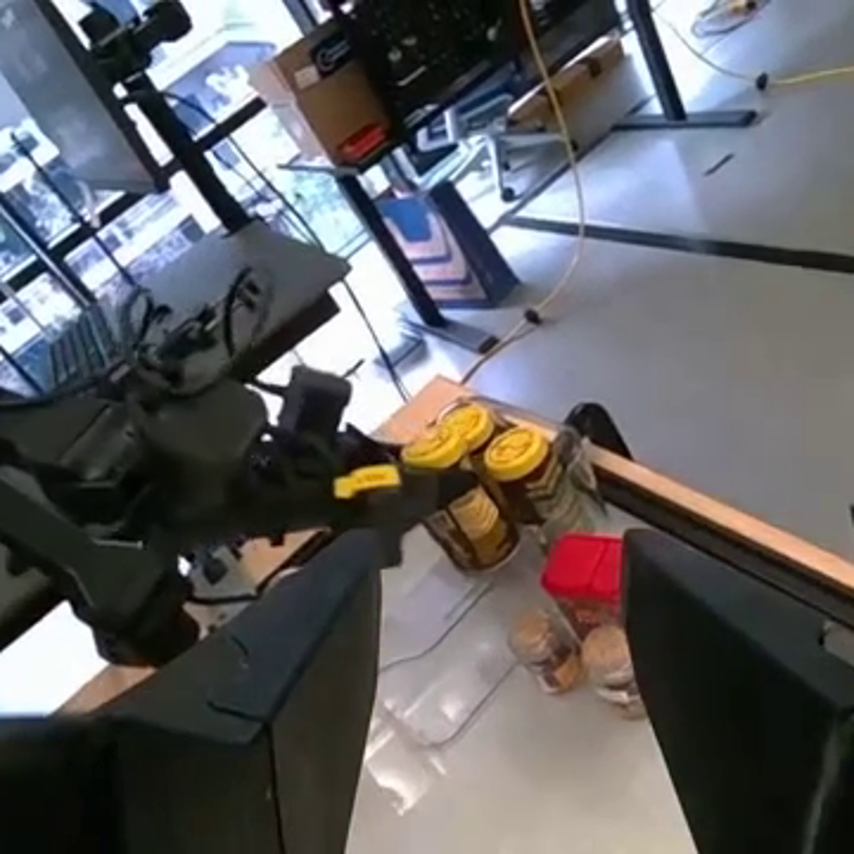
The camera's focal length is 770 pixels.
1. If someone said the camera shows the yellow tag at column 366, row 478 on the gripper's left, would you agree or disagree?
agree
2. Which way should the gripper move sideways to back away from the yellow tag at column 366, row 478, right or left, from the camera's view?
right
